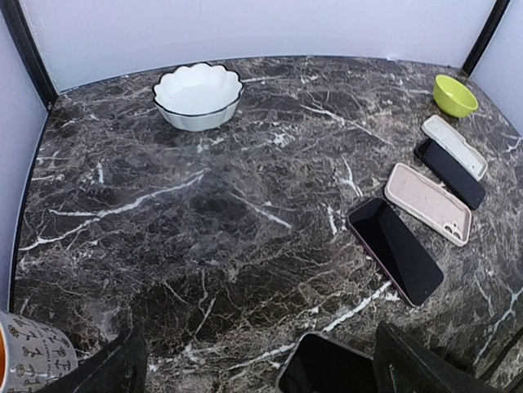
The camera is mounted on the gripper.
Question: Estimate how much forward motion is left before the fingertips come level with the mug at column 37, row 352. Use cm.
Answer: 3.0

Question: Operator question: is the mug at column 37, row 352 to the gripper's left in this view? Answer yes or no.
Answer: Yes

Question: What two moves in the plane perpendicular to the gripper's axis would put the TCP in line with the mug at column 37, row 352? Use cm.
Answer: left by 18.5, then down by 9.7

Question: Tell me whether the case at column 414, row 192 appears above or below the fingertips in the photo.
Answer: Above

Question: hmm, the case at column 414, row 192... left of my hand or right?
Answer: right

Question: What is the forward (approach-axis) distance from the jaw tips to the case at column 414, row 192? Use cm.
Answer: 27.8

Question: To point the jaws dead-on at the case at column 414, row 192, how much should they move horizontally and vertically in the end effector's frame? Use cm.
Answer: right by 23.1, then down by 5.6

